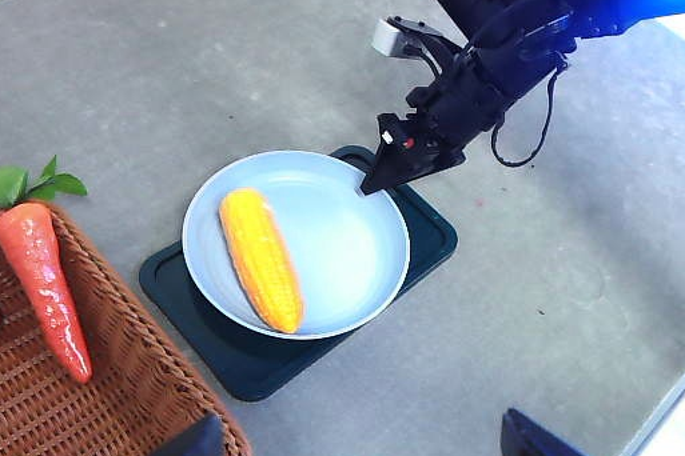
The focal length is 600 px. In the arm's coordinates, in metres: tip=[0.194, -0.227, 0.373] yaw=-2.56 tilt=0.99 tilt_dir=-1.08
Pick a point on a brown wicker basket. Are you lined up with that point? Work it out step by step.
Brown wicker basket: pixel (48, 430)
Going straight down, the gripper lands: below the picture
Error right in the picture: about -0.191 m
Error up in the picture: about 0.128 m
Picture right, in the arm's axes = (cos(yaw), sin(yaw)) = (cos(-2.56), sin(-2.56)) = (-0.836, -0.549)
Picture up, in the arm's axes = (-sin(yaw), cos(yaw)) = (0.549, -0.836)
Move = error right * picture right + error up * picture up = -0.191 * (-0.836, -0.549) + 0.128 * (0.549, -0.836) = (0.230, -0.002) m
Target = tip + move = (0.194, -0.227) + (0.230, -0.002) = (0.424, -0.229) m
Length of the move = sqrt(0.230^2 + (-0.002)^2) = 0.230 m
Lined up (within 0.02 m)? 0.230 >= 0.02, so no
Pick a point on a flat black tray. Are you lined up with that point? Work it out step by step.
Flat black tray: pixel (227, 364)
Going straight down, the gripper lands: below the picture
Error right in the picture: about -0.072 m
Error up in the picture: about 0.193 m
Picture right, in the arm's axes = (cos(yaw), sin(yaw)) = (cos(-2.56), sin(-2.56)) = (-0.836, -0.549)
Picture up, in the arm's axes = (-sin(yaw), cos(yaw)) = (0.549, -0.836)
Move = error right * picture right + error up * picture up = -0.072 * (-0.836, -0.549) + 0.193 * (0.549, -0.836) = (0.166, -0.122) m
Target = tip + move = (0.194, -0.227) + (0.166, -0.122) = (0.360, -0.349) m
Length of the move = sqrt(0.166^2 + (-0.122)^2) = 0.206 m
Lined up (within 0.02 m)? 0.206 >= 0.02, so no
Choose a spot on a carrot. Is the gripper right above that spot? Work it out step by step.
Carrot: pixel (44, 284)
Going straight down, the gripper lands: below the picture
Error right in the picture: about -0.204 m
Error up in the picture: about 0.219 m
Picture right, in the arm's axes = (cos(yaw), sin(yaw)) = (cos(-2.56), sin(-2.56)) = (-0.836, -0.549)
Picture up, in the arm's axes = (-sin(yaw), cos(yaw)) = (0.549, -0.836)
Move = error right * picture right + error up * picture up = -0.204 * (-0.836, -0.549) + 0.219 * (0.549, -0.836) = (0.291, -0.071) m
Target = tip + move = (0.194, -0.227) + (0.291, -0.071) = (0.485, -0.298) m
Length of the move = sqrt(0.291^2 + (-0.071)^2) = 0.300 m
Lined up (within 0.02 m)? 0.300 >= 0.02, so no
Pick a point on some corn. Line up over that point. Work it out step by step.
Corn: pixel (262, 260)
Going straight down, the gripper lands: below the picture
Error right in the picture: about -0.051 m
Error up in the picture: about 0.273 m
Picture right, in the arm's axes = (cos(yaw), sin(yaw)) = (cos(-2.56), sin(-2.56)) = (-0.836, -0.549)
Picture up, in the arm's axes = (-sin(yaw), cos(yaw)) = (0.549, -0.836)
Move = error right * picture right + error up * picture up = -0.051 * (-0.836, -0.549) + 0.273 * (0.549, -0.836) = (0.193, -0.200) m
Target = tip + move = (0.194, -0.227) + (0.193, -0.200) = (0.387, -0.427) m
Length of the move = sqrt(0.193^2 + (-0.200)^2) = 0.278 m
Lined up before the move (within 0.02 m)? 0.278 >= 0.02, so no
